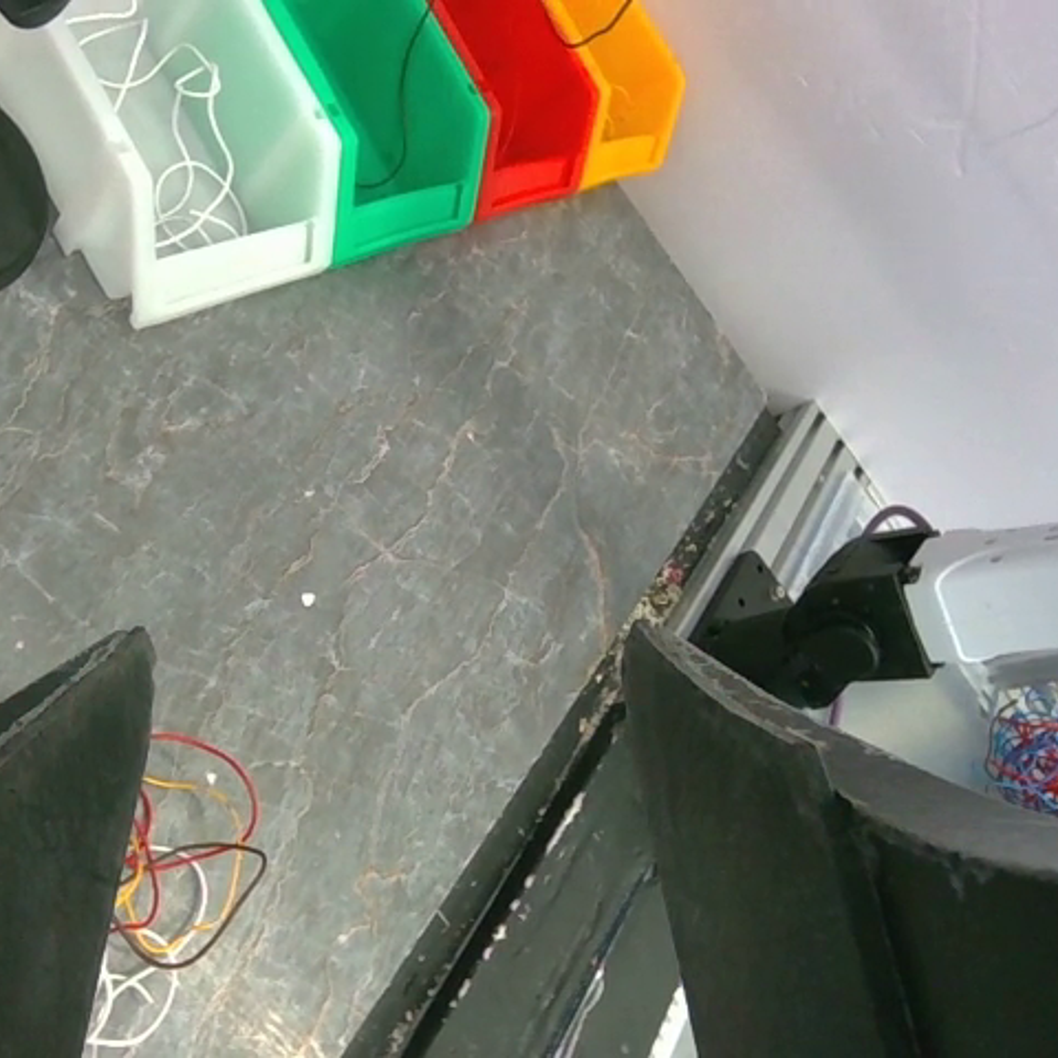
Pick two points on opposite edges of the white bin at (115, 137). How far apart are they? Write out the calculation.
Actual span ≈ 13.0 cm
Edges: (50, 196), (291, 62)
Span in the image = √((291 - 50)² + (196 - 62)²) = 276 px
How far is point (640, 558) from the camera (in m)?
0.618
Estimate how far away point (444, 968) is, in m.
0.444
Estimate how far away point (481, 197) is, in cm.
56.9
